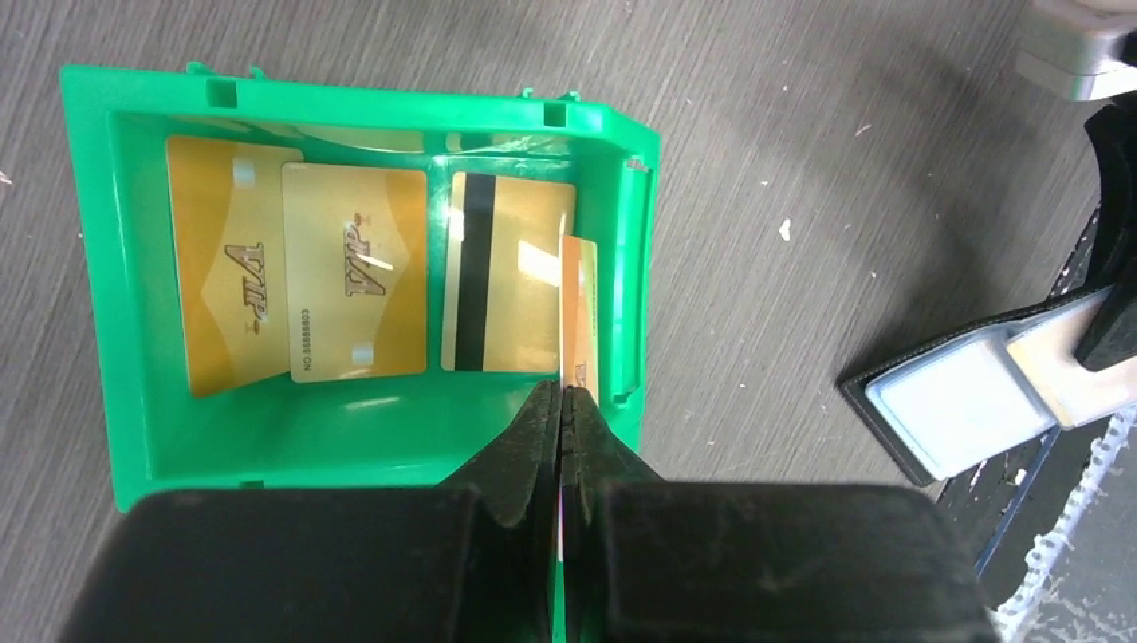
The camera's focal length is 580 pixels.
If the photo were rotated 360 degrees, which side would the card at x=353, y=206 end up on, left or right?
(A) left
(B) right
(A) left
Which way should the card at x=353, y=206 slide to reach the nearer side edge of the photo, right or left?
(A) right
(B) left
(B) left
